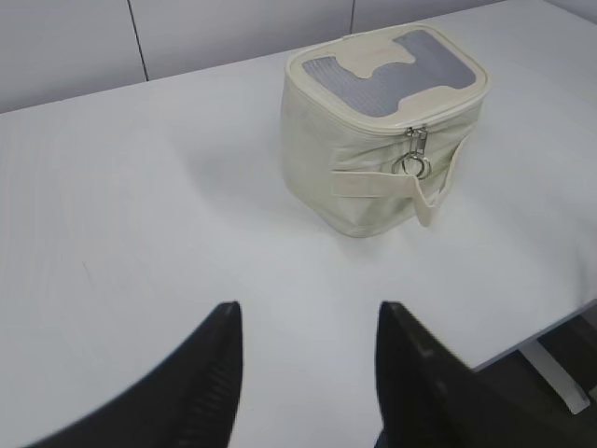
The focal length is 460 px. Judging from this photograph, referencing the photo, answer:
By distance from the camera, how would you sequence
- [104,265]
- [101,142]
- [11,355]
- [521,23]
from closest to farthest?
[11,355] → [104,265] → [101,142] → [521,23]

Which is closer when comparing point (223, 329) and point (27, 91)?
point (223, 329)

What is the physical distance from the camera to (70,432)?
6.5 cm

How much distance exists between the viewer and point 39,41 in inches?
24.67

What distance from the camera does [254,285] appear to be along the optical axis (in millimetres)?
430

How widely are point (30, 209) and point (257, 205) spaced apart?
0.243 meters

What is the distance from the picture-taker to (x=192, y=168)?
1.808 ft

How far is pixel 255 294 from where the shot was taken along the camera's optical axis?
0.422 metres

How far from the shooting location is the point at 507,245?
471 millimetres

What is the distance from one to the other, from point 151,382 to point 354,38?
45.6cm

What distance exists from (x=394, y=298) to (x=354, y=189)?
0.349ft

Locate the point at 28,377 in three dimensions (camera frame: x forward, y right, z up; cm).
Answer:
(36.4, -21.3, -13.3)

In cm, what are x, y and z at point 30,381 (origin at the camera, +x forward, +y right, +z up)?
(36.2, -21.0, -13.5)

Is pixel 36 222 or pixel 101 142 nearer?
pixel 36 222

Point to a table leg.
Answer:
(554, 370)

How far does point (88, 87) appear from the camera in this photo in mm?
696

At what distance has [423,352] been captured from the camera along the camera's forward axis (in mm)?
90

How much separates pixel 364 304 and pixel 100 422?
0.364m
